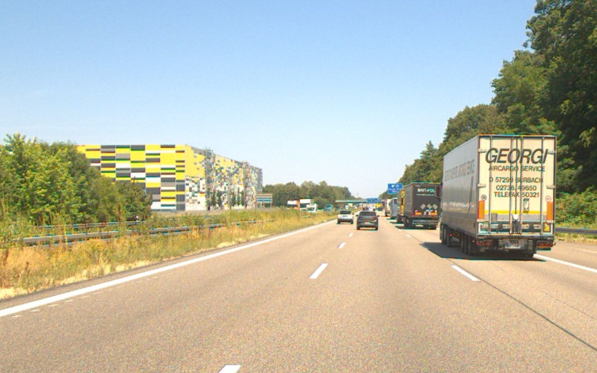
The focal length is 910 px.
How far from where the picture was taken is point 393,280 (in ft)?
64.8

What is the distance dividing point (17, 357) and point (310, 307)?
222 inches

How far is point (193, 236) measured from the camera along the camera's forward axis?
35.9m

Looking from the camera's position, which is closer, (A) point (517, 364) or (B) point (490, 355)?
(A) point (517, 364)

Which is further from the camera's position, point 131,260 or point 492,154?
point 492,154

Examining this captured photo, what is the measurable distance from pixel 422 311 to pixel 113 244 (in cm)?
1516

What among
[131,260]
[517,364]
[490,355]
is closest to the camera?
[517,364]

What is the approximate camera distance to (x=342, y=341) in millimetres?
10555

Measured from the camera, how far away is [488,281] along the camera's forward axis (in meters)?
19.6

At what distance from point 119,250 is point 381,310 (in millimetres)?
13350

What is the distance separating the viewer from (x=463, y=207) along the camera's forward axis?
113 feet

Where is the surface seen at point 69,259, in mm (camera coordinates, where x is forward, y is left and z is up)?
(21027, 5099, -1567)

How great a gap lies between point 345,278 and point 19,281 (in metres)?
6.66

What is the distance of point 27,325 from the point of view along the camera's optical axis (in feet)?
39.7

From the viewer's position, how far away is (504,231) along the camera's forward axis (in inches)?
1124

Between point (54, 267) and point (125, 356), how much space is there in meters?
11.8

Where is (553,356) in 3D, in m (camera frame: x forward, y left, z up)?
(9.39, -2.69, -1.72)

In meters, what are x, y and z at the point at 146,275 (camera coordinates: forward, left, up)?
(21.23, 3.43, -1.93)

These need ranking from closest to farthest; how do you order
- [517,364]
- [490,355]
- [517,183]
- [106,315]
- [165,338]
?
[517,364], [490,355], [165,338], [106,315], [517,183]

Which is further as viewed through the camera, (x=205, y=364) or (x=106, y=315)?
(x=106, y=315)

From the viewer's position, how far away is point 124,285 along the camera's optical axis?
18.2 m

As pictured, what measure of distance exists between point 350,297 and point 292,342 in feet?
18.3

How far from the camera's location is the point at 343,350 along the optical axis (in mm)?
9812
